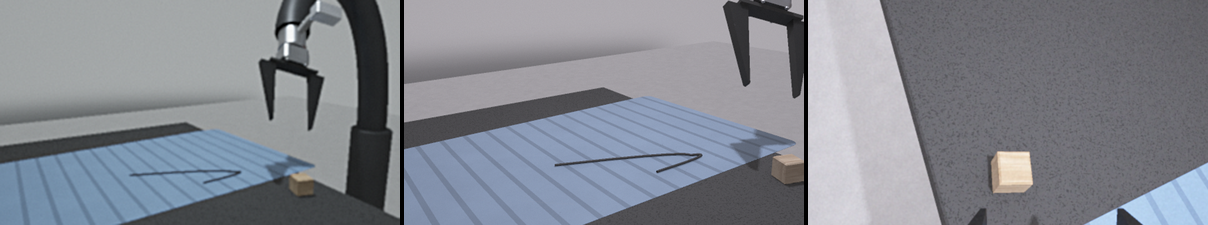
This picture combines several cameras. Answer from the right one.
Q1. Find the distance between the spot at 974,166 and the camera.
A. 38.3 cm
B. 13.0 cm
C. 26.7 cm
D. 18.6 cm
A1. C

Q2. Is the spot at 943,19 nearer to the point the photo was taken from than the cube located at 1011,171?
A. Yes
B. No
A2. B

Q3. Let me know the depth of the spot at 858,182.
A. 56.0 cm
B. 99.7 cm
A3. B

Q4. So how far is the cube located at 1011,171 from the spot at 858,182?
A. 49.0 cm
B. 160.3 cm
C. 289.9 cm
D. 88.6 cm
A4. D

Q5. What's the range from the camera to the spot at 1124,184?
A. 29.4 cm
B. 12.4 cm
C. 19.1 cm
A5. A

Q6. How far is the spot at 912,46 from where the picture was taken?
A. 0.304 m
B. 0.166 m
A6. A

